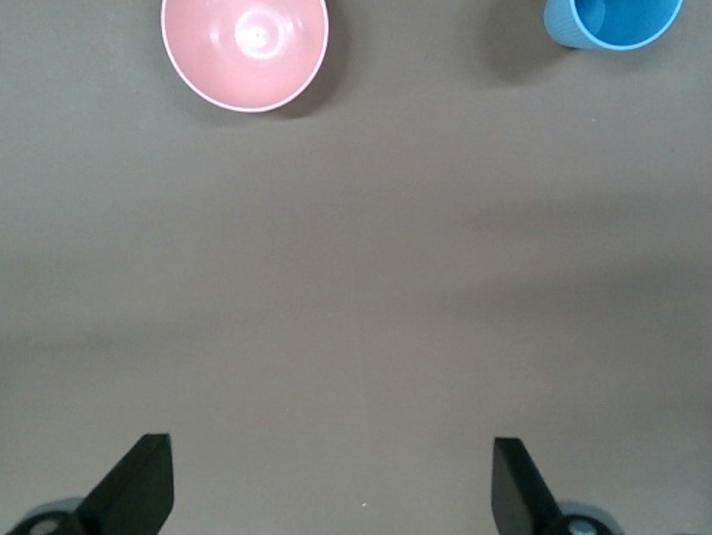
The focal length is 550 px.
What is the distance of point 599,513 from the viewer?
0.609m

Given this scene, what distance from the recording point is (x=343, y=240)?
1.761 feet

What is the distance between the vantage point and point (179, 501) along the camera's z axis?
0.625 metres

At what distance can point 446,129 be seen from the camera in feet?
1.655

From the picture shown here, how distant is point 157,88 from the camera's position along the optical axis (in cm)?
50.5

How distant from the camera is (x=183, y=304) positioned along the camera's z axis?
56.0 centimetres

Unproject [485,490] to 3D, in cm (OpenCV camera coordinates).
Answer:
(14.5, 24.8, 60.8)

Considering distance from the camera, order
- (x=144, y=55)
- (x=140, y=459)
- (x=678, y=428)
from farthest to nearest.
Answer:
1. (x=678, y=428)
2. (x=144, y=55)
3. (x=140, y=459)

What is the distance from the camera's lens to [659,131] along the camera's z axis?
49.8 cm

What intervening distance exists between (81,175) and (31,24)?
0.139m

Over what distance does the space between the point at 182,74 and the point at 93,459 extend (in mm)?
431

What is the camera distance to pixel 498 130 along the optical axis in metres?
0.503

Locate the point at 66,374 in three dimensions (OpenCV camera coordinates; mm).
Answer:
(-305, 113, 587)

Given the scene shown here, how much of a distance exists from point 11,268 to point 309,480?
1.249 feet

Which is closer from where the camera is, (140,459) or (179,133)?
(140,459)

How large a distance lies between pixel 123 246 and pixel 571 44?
0.458 meters

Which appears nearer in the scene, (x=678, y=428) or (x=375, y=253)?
(x=375, y=253)

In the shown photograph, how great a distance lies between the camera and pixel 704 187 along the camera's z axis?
50.9cm

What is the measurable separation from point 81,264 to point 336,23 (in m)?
0.343

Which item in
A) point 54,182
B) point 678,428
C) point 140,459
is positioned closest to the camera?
point 140,459

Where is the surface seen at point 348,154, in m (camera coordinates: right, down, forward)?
(-0.006, -0.107, 0.514)

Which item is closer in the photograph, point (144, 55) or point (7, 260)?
point (144, 55)

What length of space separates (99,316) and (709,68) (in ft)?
2.093
